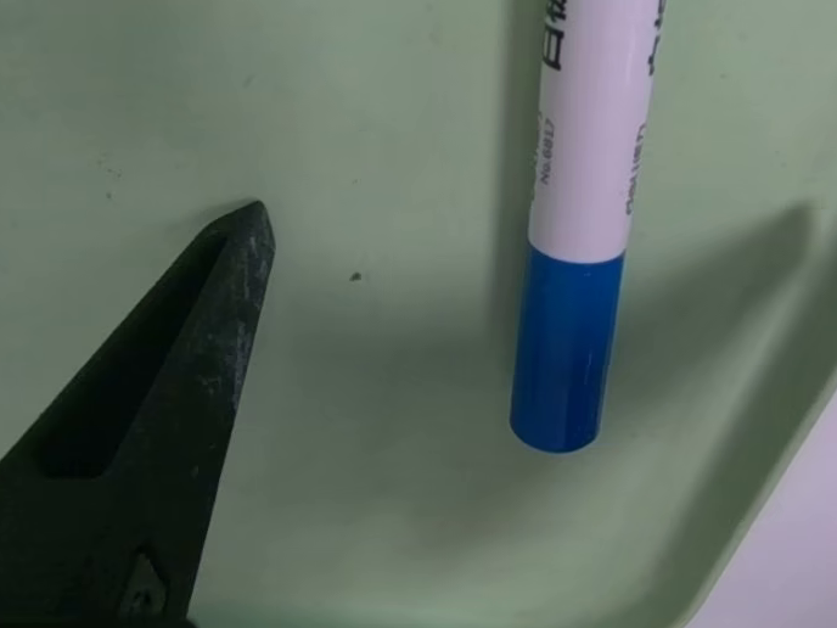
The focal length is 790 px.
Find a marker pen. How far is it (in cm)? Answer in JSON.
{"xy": [595, 62], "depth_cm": 10.4}
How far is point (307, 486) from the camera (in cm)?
15.4
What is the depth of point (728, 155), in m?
0.129
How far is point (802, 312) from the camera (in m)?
0.145
